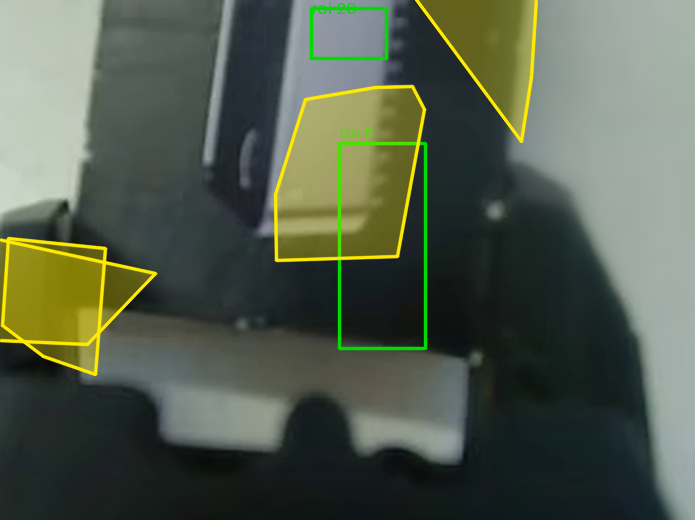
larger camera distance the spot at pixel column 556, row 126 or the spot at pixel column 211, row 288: The spot at pixel column 556, row 126.
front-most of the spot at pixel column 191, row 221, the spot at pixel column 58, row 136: The spot at pixel column 191, row 221.
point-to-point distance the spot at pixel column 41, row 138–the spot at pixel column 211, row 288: 6 centimeters.
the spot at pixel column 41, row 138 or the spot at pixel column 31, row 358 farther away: The spot at pixel column 41, row 138.
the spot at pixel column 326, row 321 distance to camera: 10 centimeters.
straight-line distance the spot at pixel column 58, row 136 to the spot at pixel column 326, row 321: 7 centimeters.
